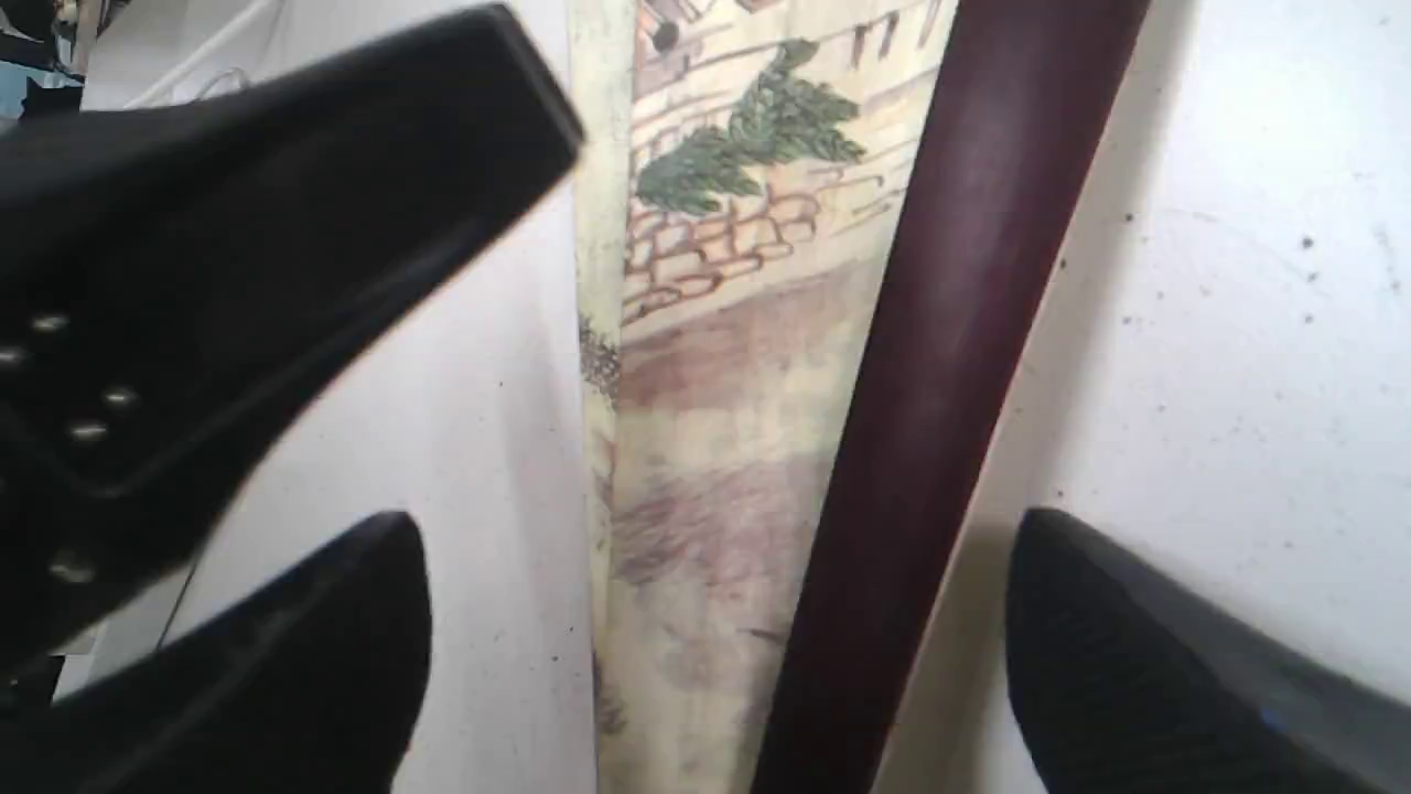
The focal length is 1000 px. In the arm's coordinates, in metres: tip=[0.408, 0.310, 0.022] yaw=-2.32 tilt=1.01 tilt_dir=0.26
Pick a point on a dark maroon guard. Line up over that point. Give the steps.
Dark maroon guard: pixel (948, 364)
Where the gripper would land: (851, 578)
Gap right in the image ≈ 0.014 m
Gap up in the image ≈ 0.028 m
Image right, in the arm's axes = (cos(yaw), sin(yaw)) = (cos(-2.32), sin(-2.32)) = (-0.681, -0.732)
Image up, in the arm's axes = (-sin(yaw), cos(yaw)) = (0.732, -0.681)
Move = gap right × image right + gap up × image up = 0.014 × (-0.681, -0.732) + 0.028 × (0.732, -0.681) = (0.011, -0.029) m
Target = tip + move = (0.408, 0.310) + (0.011, -0.029) = (0.419, 0.281) m
Length of the move = √(0.011² + (-0.029)²) = 0.031 m
Lined up before the move (within 0.02 m)? 0.031 ≥ 0.02, so no
